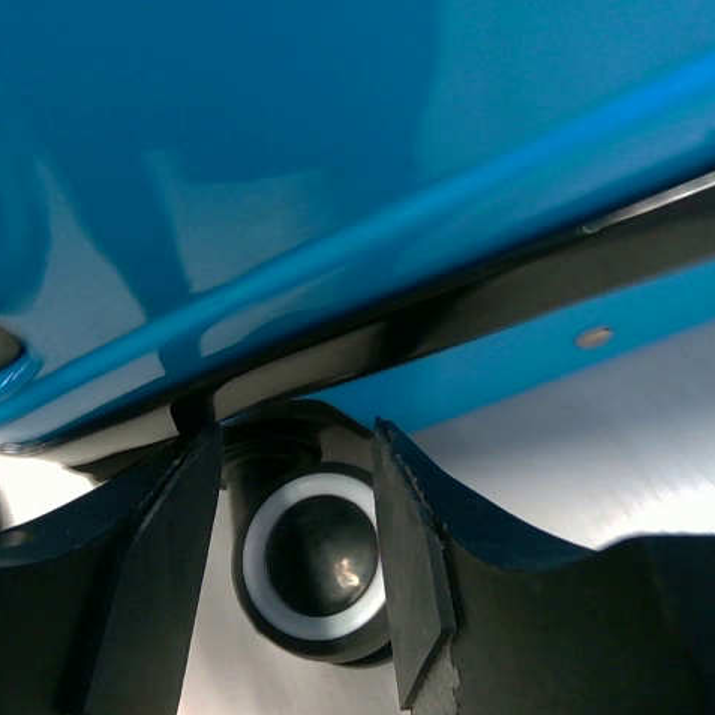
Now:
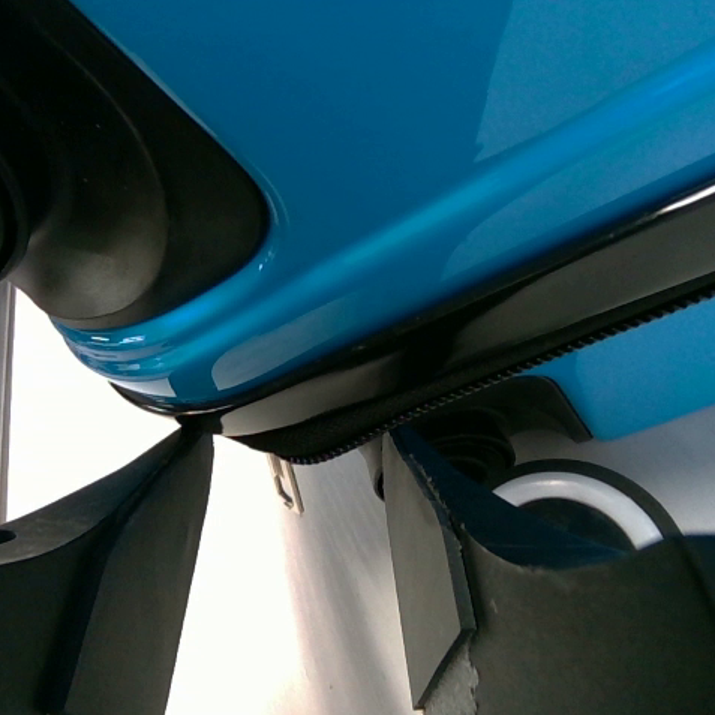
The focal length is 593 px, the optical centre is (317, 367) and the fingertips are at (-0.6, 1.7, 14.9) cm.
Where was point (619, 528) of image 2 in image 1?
[370, 521]
